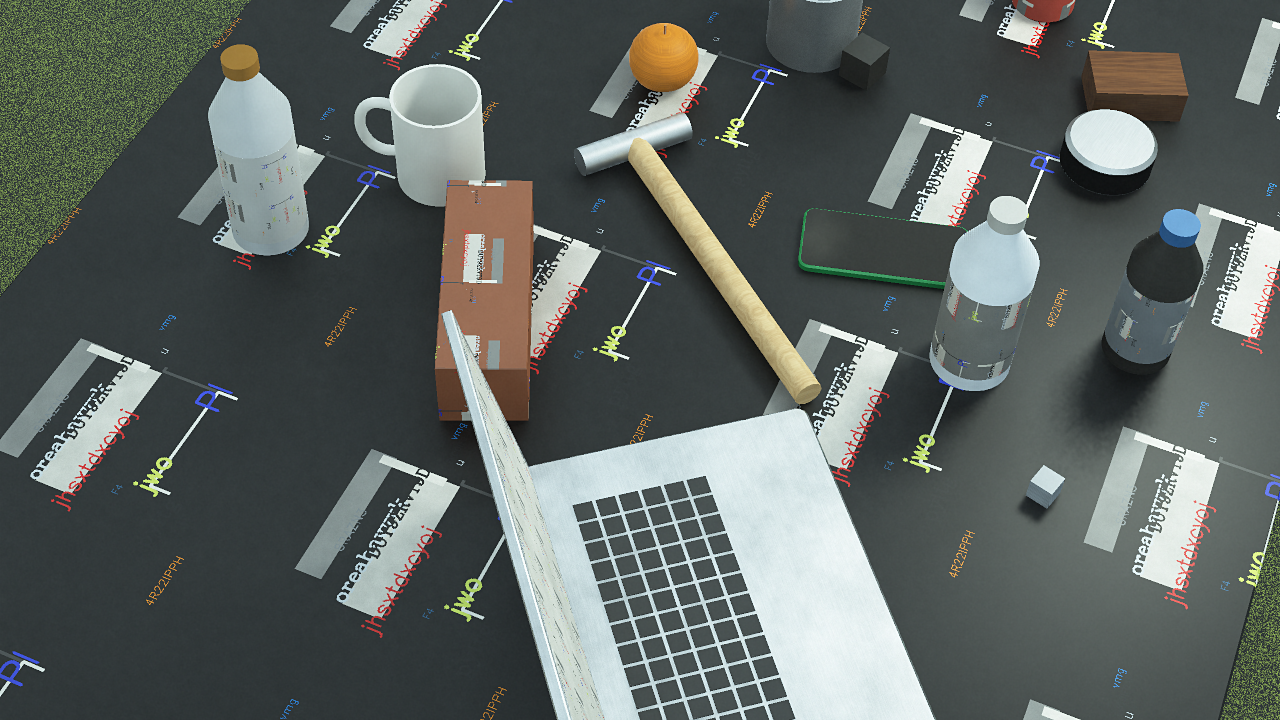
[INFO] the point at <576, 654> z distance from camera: 4 ft
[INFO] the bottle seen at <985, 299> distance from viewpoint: 5 ft
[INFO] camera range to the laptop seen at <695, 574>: 5 ft
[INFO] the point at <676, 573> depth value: 5 ft
